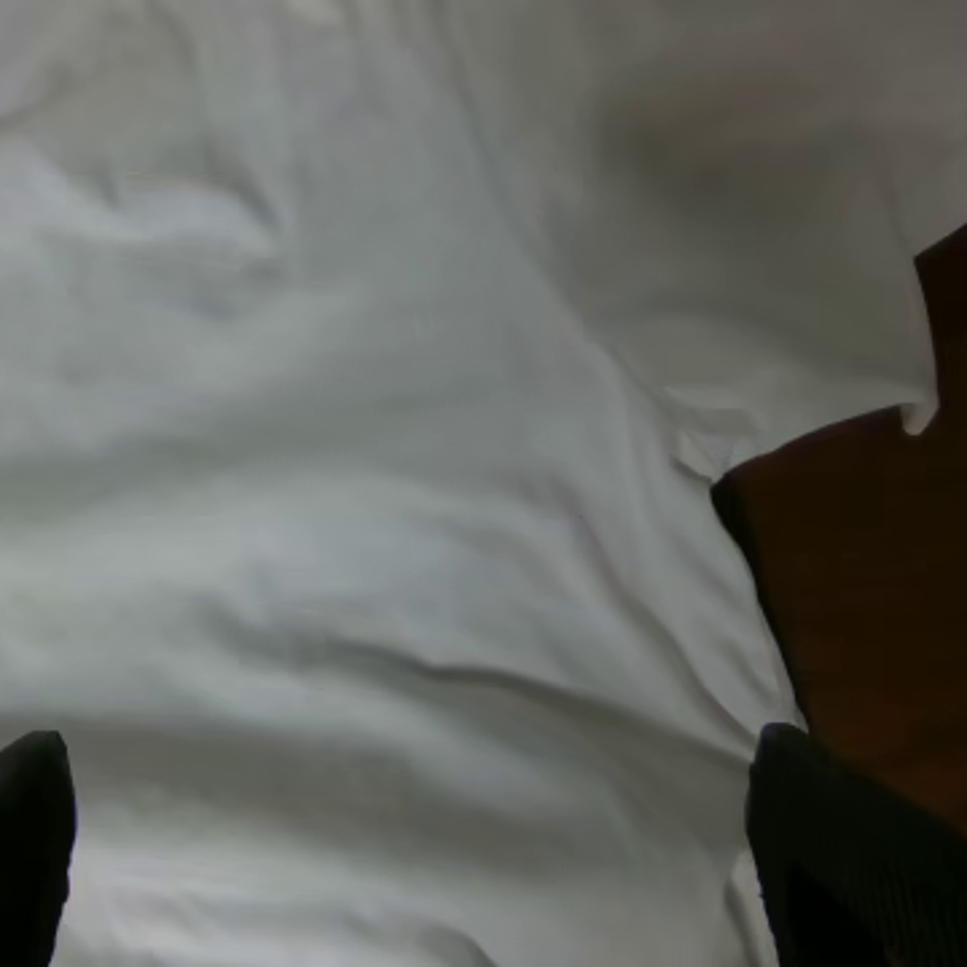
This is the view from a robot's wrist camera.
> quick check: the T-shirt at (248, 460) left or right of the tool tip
Left
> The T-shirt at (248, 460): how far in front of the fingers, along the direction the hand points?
0.17 m
